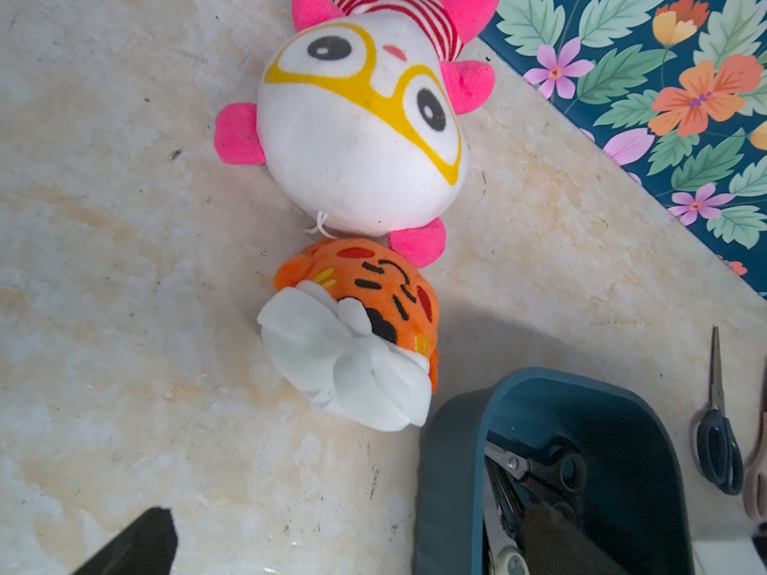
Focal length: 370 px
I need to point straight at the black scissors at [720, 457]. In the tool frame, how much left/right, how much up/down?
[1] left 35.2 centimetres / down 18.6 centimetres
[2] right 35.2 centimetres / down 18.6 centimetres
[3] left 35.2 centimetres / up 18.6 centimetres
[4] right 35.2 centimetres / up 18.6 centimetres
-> 2
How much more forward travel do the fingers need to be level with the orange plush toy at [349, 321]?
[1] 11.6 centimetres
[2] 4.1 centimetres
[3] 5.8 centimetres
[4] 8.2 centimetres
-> 4
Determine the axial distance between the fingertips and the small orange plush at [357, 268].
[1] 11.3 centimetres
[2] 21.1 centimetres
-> 1
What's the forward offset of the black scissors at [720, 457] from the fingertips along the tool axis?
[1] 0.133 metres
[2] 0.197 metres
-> 2
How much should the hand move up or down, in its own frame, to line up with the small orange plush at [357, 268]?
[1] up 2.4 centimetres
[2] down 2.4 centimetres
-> 1
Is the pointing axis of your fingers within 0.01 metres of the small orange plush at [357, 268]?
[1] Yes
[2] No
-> 2
